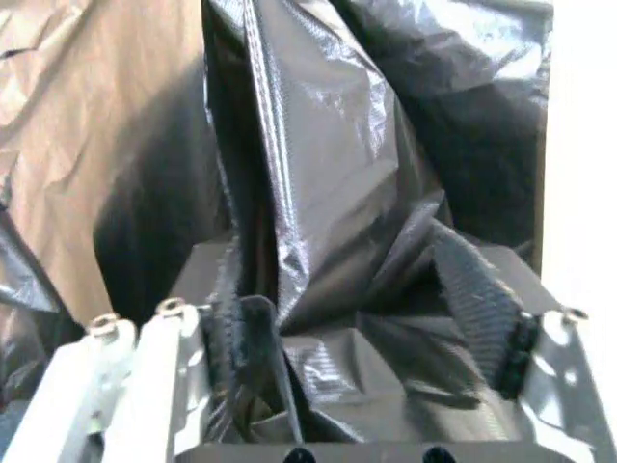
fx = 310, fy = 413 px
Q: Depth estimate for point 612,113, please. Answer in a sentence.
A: From the lens, point 612,113 is about 18.7 centimetres away.
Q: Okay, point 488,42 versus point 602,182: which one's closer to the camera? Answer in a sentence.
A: Of point 488,42 and point 602,182, the camera is closer to point 488,42.
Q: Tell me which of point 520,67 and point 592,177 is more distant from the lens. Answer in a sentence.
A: As for point 520,67 and point 592,177, the farther away is point 592,177.
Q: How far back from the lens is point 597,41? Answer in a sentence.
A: Looking through the camera, point 597,41 is about 18.1 centimetres away.
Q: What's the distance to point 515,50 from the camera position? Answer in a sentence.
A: The depth of point 515,50 is 14.2 centimetres.
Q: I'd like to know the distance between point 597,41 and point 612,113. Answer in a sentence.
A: The segment joining point 597,41 and point 612,113 has a length of 3.4 centimetres.
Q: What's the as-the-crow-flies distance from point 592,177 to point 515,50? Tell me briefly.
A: Straight-line distance, point 592,177 to point 515,50: 10.9 centimetres.
